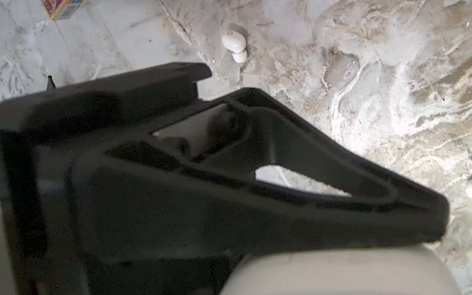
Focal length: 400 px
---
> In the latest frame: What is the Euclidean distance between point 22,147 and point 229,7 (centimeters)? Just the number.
27.5
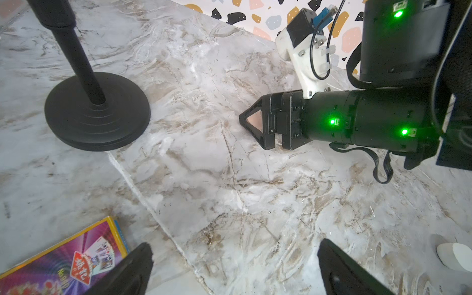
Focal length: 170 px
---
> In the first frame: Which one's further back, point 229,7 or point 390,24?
point 229,7
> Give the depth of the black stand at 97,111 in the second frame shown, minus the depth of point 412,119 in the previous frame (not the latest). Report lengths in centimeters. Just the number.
-6.1
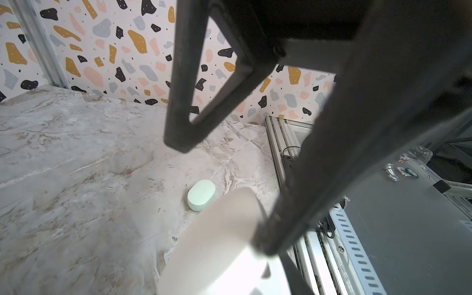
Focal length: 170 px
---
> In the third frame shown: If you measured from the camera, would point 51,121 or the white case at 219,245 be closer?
white case at 219,245
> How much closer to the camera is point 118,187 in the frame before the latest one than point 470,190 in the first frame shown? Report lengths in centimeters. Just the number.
5.6
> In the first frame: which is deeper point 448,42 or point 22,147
point 448,42
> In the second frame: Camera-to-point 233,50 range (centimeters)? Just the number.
39.5
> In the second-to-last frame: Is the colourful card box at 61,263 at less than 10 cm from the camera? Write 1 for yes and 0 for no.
0
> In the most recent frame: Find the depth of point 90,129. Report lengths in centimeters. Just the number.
40.6
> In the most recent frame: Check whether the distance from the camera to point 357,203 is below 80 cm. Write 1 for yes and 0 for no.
1
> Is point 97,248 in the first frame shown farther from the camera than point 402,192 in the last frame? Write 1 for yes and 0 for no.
0
